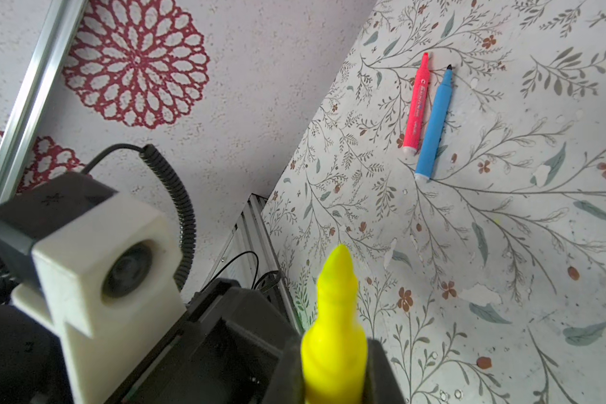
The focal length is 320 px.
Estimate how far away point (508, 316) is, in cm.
22.8
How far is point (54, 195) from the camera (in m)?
0.106
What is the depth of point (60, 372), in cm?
15.9
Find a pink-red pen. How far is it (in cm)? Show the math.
Location: (418, 104)
Edges: (410, 148), (428, 53)
Apparent size = √((428 − 410)² + (148 − 53)²) = 97 px
Physical size ≈ 11.4 cm
Depth = focal length × physical size ÷ apparent size = 320 × 11.4 ÷ 97 = 37.6 cm
